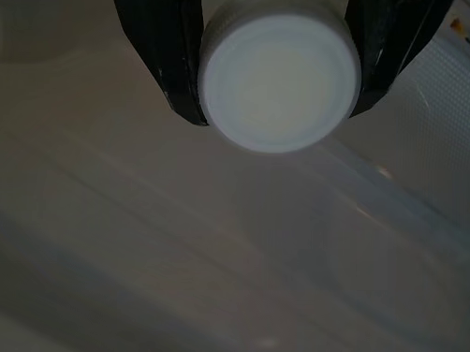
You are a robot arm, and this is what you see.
| width (the white round cap at 279,78) | 1.3 in |
| depth reading for the white round cap at 279,78 | 3.1 in |
